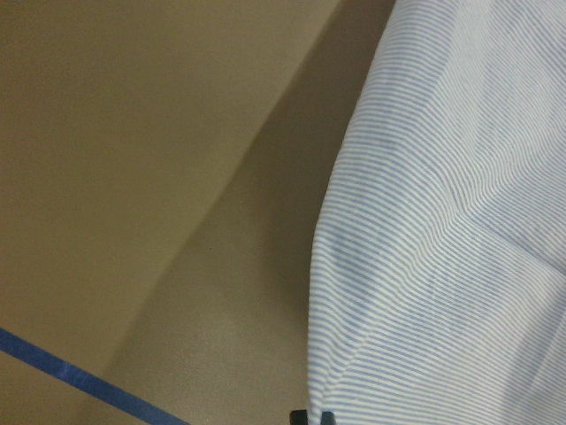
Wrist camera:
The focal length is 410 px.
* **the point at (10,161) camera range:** 0.185 m
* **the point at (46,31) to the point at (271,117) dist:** 0.110 m
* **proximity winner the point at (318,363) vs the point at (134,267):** the point at (318,363)
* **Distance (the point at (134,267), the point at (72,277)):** 0.029 m
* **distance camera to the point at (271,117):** 0.215 m
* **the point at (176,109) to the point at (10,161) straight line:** 0.078 m
